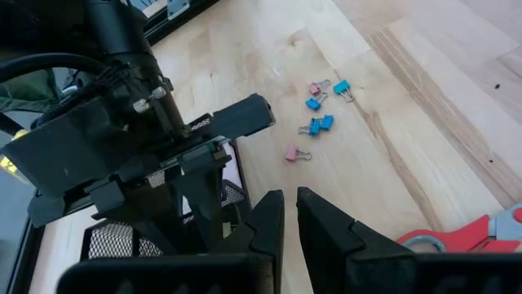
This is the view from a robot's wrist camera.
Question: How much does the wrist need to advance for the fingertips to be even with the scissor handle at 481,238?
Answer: about 4.9 cm

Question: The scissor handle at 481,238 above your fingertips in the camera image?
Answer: no

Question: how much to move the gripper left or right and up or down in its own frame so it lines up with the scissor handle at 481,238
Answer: right by 13.6 cm, then down by 6.0 cm

